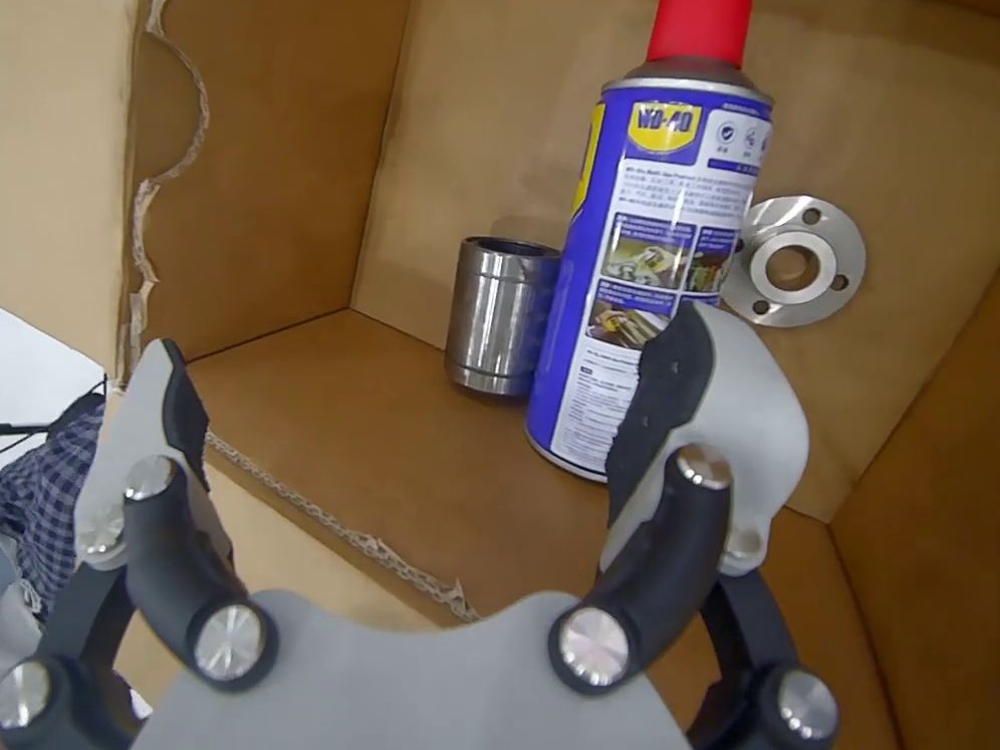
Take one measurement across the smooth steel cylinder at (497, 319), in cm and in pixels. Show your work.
Real size ~ 8.0 cm
Endpoints: (484, 395), (512, 239)
Apparent size = sqrt((512 - 484)**2 + (395 - 239)**2) = 158 px
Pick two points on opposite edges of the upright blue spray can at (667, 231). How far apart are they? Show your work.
Real size ~ 6.1 cm
Endpoints: (574, 203), (733, 251)
Apparent size = sqrt((733 - 574)**2 + (251 - 203)**2) = 166 px
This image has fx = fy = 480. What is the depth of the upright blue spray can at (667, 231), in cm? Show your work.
Depth = focal length * real size / apparent size = 480 * 6.1 / 166 = 17.6 cm
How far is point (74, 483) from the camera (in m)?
0.570
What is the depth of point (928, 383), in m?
0.185
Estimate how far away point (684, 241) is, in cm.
16.6
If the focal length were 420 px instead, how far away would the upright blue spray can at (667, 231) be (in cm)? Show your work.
Depth = focal length * real size / apparent size = 420 * 6.1 / 166 = 15.4 cm
